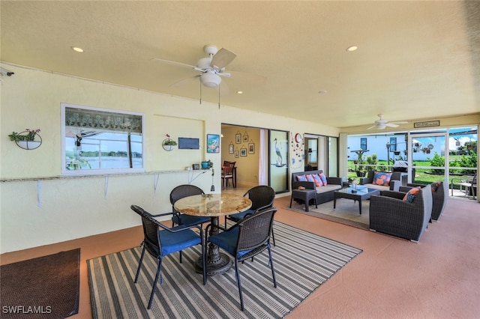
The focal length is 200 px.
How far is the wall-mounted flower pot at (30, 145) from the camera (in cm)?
276.3
